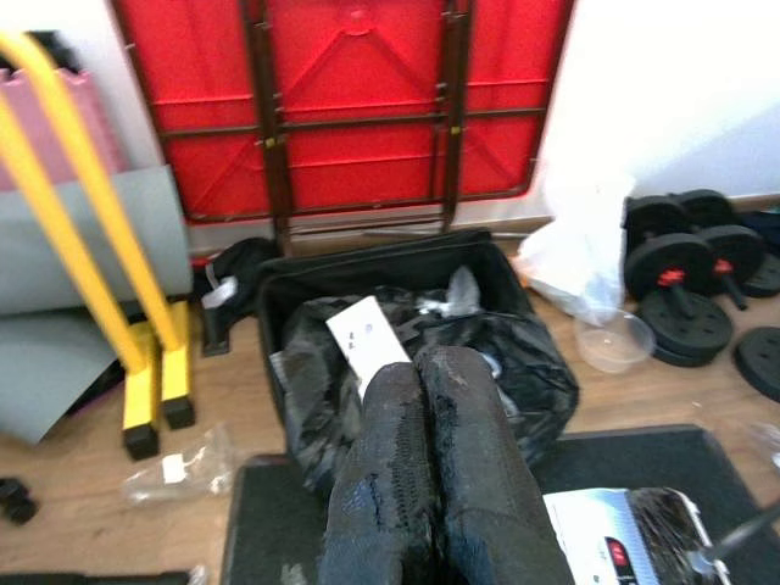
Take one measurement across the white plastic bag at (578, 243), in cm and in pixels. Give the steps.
Real size: about 21.6 cm
Edge pixels: (529, 236), (622, 250)
Apparent size = sqrt((622 - 529)^2 + (250 - 236)^2) = 94 px
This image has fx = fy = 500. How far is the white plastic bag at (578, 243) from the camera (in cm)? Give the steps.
Depth = focal length * real size / apparent size = 500 * 21.6 / 94 = 114.9 cm
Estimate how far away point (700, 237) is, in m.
1.17
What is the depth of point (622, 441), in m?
0.98
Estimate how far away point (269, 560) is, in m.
0.82
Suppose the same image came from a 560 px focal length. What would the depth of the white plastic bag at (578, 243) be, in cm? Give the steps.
Depth = focal length * real size / apparent size = 560 * 21.6 / 94 = 128.7 cm
